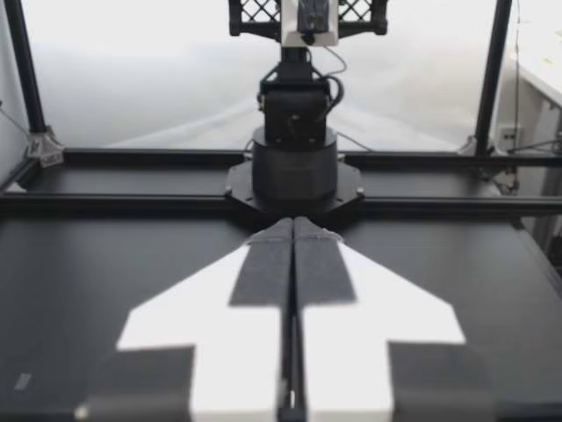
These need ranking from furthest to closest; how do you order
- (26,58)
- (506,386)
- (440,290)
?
(26,58)
(440,290)
(506,386)

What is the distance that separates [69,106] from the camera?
3.198ft

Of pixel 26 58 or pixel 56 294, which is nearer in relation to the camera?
pixel 56 294

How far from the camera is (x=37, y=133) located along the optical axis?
3.036ft

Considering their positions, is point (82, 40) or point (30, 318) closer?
point (30, 318)

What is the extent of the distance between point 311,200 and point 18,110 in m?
0.517

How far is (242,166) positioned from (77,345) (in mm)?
374

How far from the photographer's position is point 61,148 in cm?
94.7

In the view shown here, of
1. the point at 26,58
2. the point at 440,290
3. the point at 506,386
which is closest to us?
the point at 506,386

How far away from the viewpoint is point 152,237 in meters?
0.734

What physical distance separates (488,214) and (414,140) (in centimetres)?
26.1

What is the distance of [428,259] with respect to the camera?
69.2 cm

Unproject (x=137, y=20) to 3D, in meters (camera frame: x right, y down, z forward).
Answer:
(-0.262, -0.305, 0.909)

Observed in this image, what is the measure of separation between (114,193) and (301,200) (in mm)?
276

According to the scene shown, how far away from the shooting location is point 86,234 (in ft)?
2.435

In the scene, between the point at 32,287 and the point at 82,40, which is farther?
the point at 82,40

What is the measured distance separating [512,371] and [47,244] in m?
0.567

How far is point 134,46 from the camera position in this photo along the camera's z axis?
0.929 m

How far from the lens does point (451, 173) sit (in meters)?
0.910

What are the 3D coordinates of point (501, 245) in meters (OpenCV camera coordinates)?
(0.261, 0.048, 0.720)

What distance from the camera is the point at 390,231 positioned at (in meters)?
0.749

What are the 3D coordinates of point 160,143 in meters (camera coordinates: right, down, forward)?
(-0.249, -0.116, 1.010)

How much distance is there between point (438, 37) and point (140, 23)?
1.606 feet
